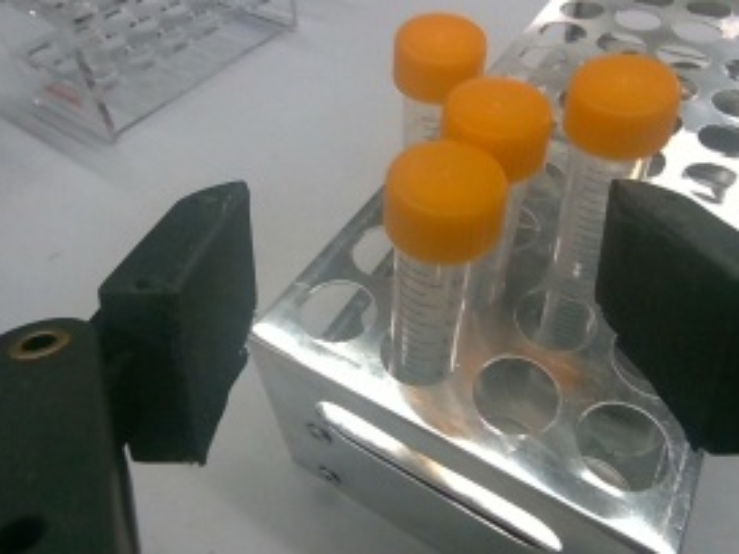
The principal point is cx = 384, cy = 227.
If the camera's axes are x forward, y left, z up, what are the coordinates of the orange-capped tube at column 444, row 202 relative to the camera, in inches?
(3.8, -0.4, 0.2)
